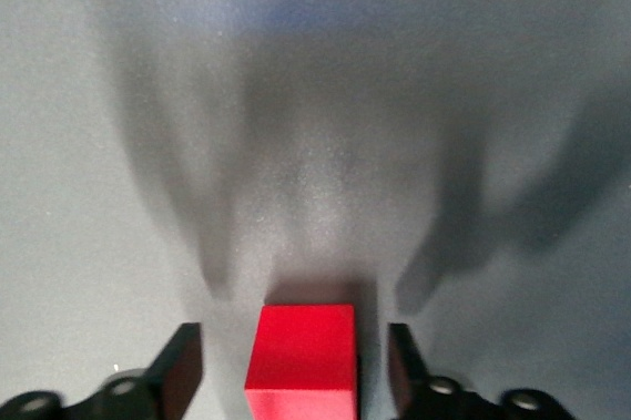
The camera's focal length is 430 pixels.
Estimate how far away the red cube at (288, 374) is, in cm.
13.3
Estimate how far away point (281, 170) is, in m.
0.12
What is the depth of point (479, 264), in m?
0.14
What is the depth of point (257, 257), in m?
0.14
